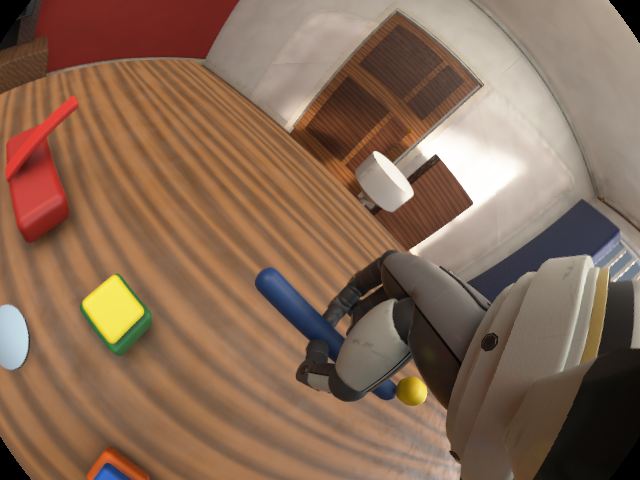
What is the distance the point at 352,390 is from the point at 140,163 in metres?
0.41

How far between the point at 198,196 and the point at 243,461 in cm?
37.1

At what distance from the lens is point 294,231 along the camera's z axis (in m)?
0.42

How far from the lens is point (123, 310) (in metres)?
0.14

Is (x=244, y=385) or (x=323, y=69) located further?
(x=323, y=69)

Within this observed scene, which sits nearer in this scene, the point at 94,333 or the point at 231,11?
the point at 94,333

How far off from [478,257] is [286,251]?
3.01 meters

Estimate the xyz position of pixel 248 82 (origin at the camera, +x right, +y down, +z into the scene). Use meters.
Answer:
(-0.948, -2.087, 2.391)

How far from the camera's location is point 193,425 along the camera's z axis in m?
0.15

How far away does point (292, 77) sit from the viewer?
2.21m

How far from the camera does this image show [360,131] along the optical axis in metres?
2.25

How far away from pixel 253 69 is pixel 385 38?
1.68 m

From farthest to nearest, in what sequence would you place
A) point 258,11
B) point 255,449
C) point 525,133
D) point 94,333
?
point 258,11 → point 525,133 → point 255,449 → point 94,333

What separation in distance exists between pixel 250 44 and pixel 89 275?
10.807 feet

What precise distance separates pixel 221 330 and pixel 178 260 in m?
0.10

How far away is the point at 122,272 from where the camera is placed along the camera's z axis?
0.19 meters

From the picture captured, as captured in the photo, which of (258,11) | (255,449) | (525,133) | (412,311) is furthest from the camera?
(258,11)

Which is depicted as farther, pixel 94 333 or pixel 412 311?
pixel 94 333

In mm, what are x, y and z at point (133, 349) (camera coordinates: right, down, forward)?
(-194, 114, 159)

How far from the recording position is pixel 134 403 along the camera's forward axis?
0.13 metres

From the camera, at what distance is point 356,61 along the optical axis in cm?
185.9

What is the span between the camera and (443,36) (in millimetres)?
1394

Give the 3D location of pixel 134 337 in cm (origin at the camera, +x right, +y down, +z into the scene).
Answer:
(-17.7, 9.3, 15.0)
